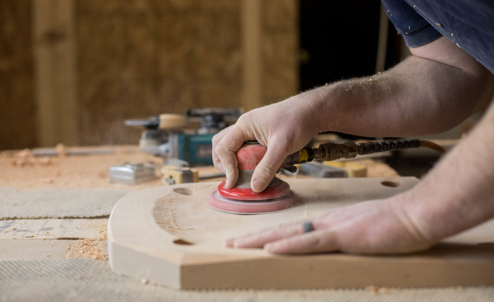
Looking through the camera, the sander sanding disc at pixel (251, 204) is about 87.9 cm away.
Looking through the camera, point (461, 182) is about 63.5 cm away.
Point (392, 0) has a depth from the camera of 102.7 cm.
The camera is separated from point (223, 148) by 89.7 cm.
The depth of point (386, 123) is 100.1 cm.
